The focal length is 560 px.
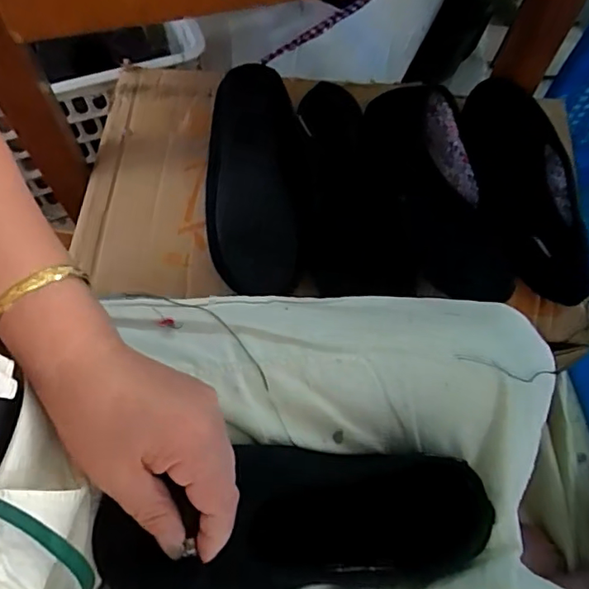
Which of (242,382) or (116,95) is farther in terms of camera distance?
(116,95)

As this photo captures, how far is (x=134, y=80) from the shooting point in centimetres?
67.7

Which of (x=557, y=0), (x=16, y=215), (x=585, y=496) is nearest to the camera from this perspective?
(x=16, y=215)

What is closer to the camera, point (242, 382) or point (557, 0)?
point (242, 382)

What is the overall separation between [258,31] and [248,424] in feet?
2.95

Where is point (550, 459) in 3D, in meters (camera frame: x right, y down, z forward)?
(0.340, 0.219, 0.743)

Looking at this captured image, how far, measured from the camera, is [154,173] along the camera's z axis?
0.62m

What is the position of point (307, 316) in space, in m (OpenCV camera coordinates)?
(0.010, 0.017, 0.418)

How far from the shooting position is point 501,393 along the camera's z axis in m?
0.39

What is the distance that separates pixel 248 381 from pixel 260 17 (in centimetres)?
86.1

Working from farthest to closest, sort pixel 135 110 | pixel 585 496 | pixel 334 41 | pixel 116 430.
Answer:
pixel 334 41 → pixel 585 496 → pixel 135 110 → pixel 116 430

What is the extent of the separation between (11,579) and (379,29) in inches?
37.64

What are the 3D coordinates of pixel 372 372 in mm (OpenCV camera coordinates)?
(55, 55, 391)

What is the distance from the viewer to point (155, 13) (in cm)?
46.3

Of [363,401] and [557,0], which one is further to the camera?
[557,0]

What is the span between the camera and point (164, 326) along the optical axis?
40.2 centimetres

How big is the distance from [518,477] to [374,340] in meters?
0.15

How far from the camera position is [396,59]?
3.250 feet

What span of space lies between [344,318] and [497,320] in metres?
0.12

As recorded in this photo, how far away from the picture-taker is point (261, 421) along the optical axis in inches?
14.83

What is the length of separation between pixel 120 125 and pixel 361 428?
1.524ft

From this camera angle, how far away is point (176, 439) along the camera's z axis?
268 millimetres

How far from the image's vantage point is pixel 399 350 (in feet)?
1.31
